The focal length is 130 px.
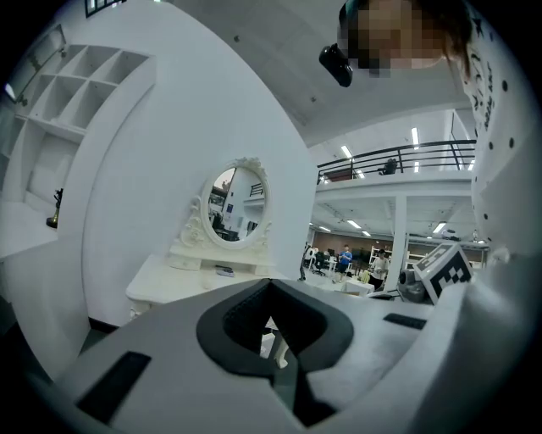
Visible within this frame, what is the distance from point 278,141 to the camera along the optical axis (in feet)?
3.677

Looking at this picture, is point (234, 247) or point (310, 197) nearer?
point (234, 247)

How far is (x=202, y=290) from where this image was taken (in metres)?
0.481

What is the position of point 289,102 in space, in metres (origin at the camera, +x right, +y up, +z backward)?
(0.689, 4.174, -3.726)

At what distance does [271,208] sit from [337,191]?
9.708 feet

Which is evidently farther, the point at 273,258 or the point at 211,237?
the point at 273,258

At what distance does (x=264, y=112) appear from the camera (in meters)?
1.012

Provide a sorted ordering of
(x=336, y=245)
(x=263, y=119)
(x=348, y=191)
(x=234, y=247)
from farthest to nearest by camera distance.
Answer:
(x=336, y=245)
(x=348, y=191)
(x=263, y=119)
(x=234, y=247)

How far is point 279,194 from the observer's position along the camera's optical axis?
3.759ft

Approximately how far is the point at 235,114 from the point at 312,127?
185.79 inches

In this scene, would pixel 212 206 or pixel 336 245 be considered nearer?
pixel 212 206

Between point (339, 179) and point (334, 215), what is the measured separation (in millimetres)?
1673

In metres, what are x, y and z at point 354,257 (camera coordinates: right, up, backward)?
(4.673, -2.215, -6.214)

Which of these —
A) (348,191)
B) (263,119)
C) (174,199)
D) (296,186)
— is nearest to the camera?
(174,199)

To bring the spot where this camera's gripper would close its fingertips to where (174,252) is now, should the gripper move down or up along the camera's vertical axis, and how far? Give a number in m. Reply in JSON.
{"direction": "down", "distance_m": 0.130}

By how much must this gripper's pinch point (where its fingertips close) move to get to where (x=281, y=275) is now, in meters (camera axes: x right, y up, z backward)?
(0.087, -0.432, -0.912)

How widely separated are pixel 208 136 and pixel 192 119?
0.170m

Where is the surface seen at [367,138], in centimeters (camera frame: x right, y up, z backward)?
(368.8, 298.4, -369.3)

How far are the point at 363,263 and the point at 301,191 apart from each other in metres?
7.045

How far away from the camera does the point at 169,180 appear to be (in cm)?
65.4

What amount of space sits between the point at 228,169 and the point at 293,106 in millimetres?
4925

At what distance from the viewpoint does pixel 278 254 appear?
1.167 metres

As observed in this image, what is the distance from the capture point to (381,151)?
260.2 centimetres

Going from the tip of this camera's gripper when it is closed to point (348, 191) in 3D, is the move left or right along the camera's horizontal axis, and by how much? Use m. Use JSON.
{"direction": "right", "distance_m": 1.988}

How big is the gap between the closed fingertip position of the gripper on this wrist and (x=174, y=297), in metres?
0.497

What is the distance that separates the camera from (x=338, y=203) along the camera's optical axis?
3744mm

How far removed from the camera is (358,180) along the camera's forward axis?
264.8 cm
